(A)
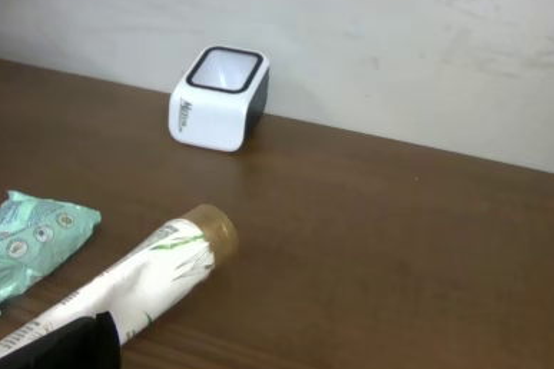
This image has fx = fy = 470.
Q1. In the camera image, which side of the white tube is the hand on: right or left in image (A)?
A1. Right

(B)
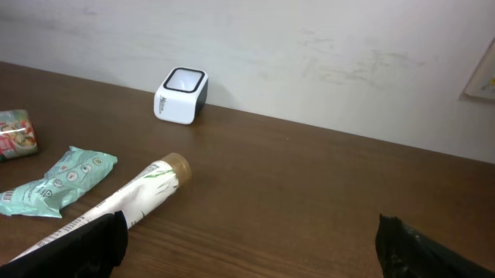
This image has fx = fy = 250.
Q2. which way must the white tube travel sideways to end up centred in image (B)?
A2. Right

